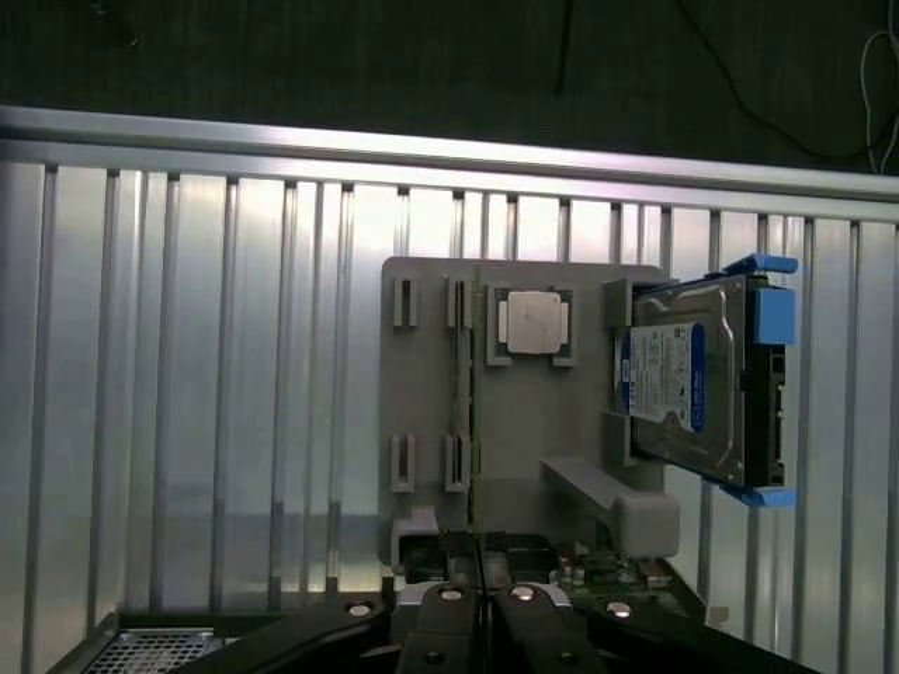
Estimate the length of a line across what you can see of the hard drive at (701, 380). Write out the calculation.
True span: about 10.4 cm
Edge pixels: (695, 472), (708, 277)
Span in the image = sqrt((708 - 695)^2 + (472 - 277)^2) = 195 px
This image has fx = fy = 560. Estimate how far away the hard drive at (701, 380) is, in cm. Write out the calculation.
Distance from the camera = focal length * true span / span in the image = 560 * 10.4 / 195 = 29.9 cm
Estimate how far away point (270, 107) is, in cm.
121.1
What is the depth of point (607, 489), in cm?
31.5
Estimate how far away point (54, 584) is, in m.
0.368
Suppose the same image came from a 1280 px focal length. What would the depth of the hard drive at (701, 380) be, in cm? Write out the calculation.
Distance from the camera = focal length * true span / span in the image = 1280 * 10.4 / 195 = 68.3 cm
